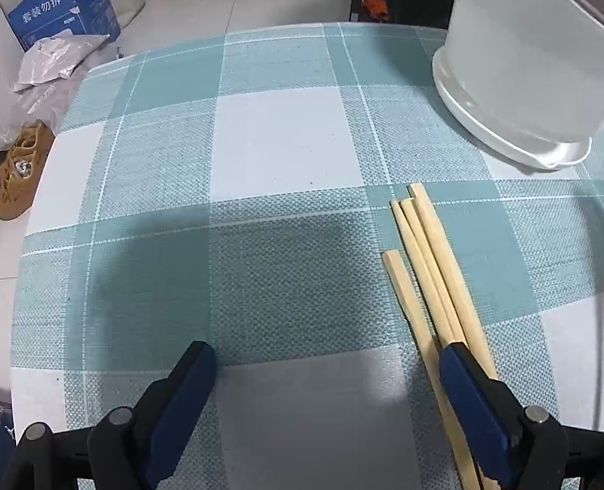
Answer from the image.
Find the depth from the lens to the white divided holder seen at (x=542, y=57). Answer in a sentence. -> The camera is 9.4 cm from the white divided holder seen at (x=542, y=57).
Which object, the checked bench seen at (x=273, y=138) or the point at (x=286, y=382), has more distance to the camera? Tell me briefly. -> the checked bench seen at (x=273, y=138)
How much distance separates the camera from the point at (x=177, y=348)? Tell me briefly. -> About 11.8 cm.
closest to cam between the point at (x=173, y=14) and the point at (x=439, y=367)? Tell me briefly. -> Pretty sure it's the point at (x=439, y=367).
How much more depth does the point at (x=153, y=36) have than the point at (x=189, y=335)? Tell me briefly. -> Roughly 79.9 cm farther from the camera.
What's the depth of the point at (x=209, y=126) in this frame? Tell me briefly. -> 16.5 cm, roughly.
